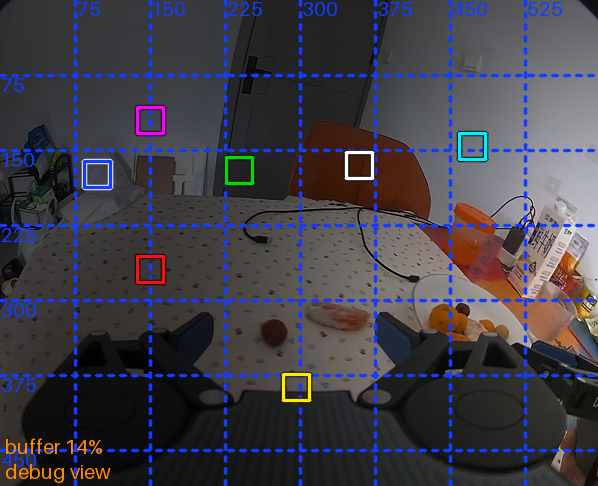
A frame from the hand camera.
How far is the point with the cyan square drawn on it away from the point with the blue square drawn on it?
72.4 inches
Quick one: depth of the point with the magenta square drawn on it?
53.6 inches
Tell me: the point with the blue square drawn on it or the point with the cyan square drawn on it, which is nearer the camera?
The point with the cyan square drawn on it
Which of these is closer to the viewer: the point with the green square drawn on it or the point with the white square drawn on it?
The point with the white square drawn on it
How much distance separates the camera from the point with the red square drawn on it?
12.1 inches
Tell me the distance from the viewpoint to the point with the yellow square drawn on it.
8.8 inches
